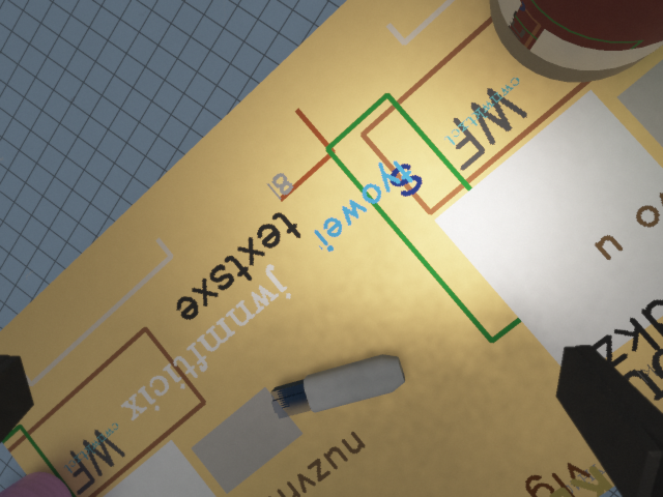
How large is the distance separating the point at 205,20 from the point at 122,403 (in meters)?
0.17

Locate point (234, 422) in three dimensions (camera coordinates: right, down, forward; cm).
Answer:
(-4.3, 7.7, 21.7)

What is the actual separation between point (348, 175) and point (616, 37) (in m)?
0.10

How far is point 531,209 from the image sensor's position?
193 mm

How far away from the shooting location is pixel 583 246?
19.0 cm

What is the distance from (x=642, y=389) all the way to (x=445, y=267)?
0.287 ft

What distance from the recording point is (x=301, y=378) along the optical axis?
211 millimetres

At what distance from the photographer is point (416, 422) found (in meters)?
0.20

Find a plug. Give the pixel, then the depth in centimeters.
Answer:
(339, 386), 19.6 centimeters

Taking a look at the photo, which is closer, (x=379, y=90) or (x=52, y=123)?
(x=379, y=90)

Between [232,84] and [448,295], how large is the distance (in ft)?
0.42

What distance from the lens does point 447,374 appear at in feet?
0.66

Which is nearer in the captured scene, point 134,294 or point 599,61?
point 599,61

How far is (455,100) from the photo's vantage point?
195 millimetres

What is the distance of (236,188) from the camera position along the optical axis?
0.693ft

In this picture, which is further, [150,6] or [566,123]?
[150,6]

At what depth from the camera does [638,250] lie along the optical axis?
18.7cm

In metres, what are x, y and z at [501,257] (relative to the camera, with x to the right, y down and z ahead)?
(0.068, 0.003, 0.195)
